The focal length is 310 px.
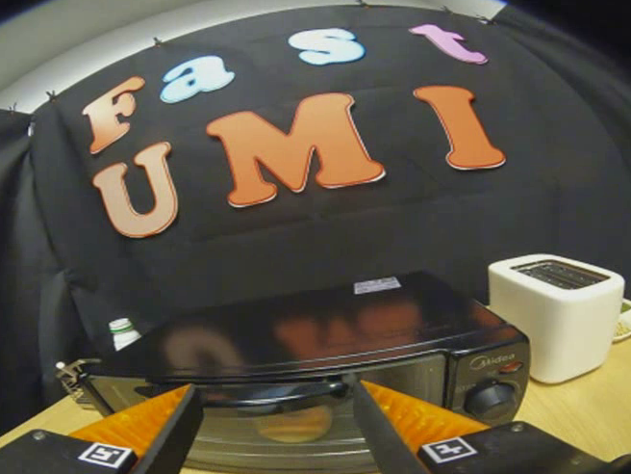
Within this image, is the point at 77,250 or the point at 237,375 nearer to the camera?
the point at 237,375

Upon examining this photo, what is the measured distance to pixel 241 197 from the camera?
2.376 ft

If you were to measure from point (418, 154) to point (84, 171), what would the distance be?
3.086 ft

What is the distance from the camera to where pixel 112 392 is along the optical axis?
19.9cm

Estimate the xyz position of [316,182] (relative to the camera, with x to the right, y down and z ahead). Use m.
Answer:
(0.005, -0.143, 0.710)

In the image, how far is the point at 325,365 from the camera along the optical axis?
183mm

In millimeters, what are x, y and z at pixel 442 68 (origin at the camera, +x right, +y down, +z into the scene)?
(355, -531, 683)

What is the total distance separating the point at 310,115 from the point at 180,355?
2.171 ft

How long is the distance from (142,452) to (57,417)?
0.648m

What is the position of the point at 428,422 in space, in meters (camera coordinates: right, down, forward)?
(0.047, 0.079, 0.096)

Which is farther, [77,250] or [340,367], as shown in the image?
[77,250]

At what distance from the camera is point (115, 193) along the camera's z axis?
29.57 inches

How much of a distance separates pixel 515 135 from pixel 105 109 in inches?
46.65

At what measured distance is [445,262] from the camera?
69.2 cm

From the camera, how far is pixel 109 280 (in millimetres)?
761

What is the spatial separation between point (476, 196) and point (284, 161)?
0.463m

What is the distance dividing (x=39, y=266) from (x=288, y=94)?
93.3cm

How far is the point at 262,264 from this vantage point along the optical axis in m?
0.727

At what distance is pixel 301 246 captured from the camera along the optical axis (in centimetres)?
71.8

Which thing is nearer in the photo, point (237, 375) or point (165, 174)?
point (237, 375)

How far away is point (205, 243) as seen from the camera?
735 millimetres
